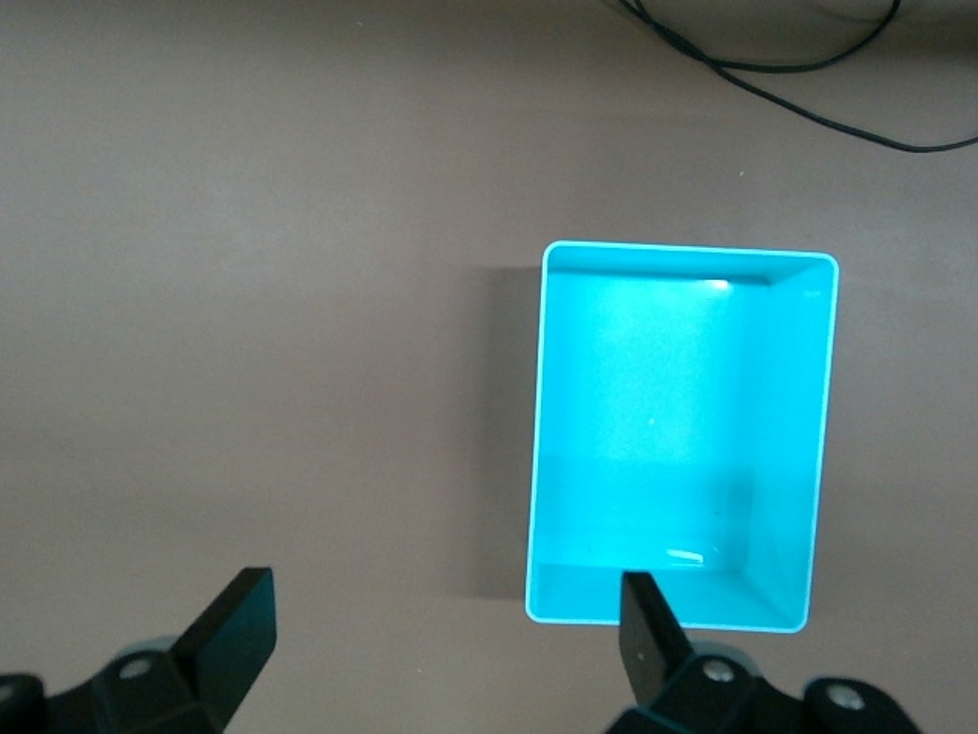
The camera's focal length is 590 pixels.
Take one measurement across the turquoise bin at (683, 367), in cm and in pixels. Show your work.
Physical span: about 25.2 cm
Opposite edges: (535, 429), (822, 445)
Span in pixels = sqrt((822 - 535)^2 + (445 - 429)^2) = 287 px
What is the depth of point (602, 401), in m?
0.586
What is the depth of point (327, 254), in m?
0.580
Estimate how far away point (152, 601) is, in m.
0.610
